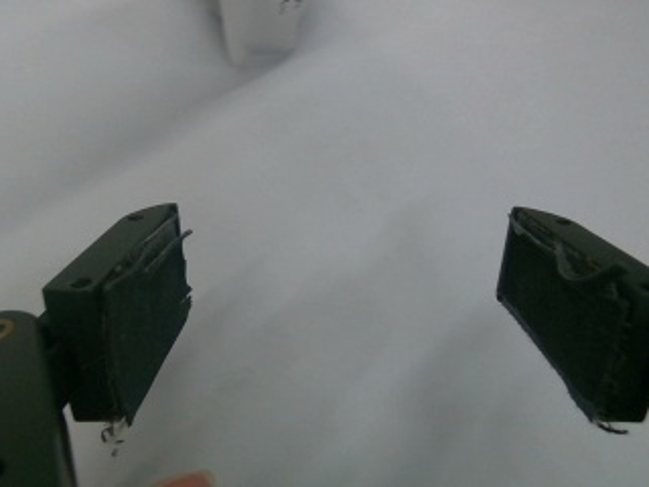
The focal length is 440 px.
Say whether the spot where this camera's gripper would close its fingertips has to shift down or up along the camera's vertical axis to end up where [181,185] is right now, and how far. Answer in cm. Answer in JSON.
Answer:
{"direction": "up", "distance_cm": 2.0}

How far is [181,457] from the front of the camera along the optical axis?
0.336 feet

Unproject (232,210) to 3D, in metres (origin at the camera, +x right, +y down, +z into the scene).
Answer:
(-0.028, -0.010, 0.135)

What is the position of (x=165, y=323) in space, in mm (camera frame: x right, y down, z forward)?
(-33, 17, 91)

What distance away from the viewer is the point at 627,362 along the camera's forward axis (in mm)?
72

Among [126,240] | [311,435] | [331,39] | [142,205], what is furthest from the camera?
[331,39]

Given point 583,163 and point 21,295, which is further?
point 583,163

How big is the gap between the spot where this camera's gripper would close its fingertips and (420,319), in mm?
33

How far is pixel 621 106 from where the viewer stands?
18.6cm

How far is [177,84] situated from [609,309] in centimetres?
14.6

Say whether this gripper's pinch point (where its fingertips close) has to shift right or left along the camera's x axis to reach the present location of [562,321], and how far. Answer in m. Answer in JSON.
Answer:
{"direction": "right", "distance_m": 0.038}

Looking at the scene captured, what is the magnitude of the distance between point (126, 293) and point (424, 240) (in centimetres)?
9.4

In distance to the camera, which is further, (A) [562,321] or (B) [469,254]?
(B) [469,254]

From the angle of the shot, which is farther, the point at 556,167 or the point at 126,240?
the point at 556,167

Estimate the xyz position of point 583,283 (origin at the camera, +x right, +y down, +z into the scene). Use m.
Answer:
(0.045, 0.007, 0.077)

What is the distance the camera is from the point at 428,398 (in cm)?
11.8

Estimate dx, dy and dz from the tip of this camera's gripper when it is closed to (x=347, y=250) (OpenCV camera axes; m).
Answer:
(0.000, 0.000, 0.023)

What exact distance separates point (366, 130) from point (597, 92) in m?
0.11

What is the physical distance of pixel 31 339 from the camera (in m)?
0.06

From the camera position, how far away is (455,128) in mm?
165

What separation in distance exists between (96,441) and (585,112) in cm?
20.4

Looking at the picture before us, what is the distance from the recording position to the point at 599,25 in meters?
0.21

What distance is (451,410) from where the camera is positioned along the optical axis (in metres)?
0.12

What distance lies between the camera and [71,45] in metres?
0.16

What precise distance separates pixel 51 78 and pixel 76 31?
2.4 centimetres

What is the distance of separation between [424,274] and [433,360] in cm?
2.6

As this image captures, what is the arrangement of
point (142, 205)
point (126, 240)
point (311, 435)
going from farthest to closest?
point (142, 205), point (311, 435), point (126, 240)
